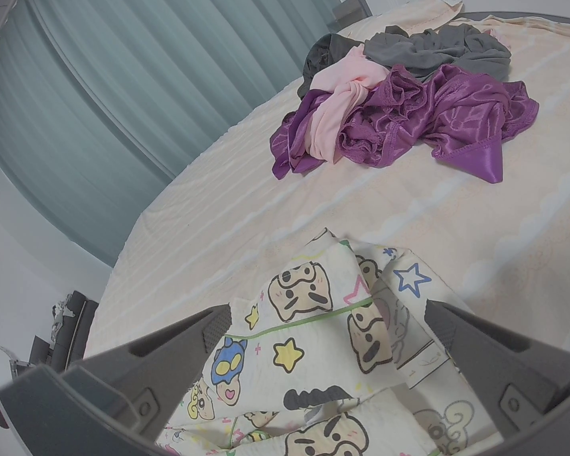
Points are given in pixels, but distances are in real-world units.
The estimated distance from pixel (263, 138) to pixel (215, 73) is 100 cm.
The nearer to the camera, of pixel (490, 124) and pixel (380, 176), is pixel (490, 124).
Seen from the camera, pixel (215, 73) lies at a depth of 110 cm.
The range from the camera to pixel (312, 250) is 15 cm.
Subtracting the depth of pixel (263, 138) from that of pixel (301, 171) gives -25 cm.
